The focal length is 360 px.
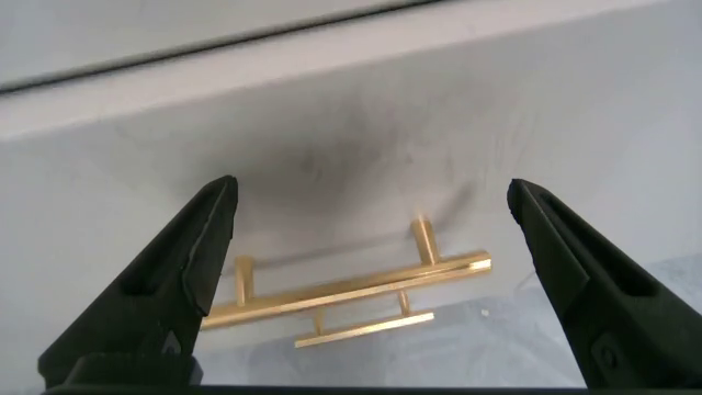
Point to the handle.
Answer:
(362,288)

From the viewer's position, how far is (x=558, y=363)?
49.5 cm
